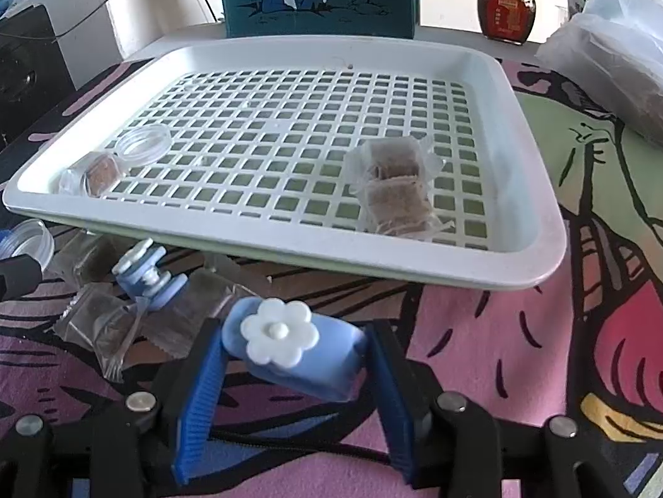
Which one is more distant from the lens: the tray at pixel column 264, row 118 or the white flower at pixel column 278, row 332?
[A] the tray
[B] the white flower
A
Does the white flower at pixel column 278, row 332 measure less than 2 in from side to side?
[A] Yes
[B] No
A
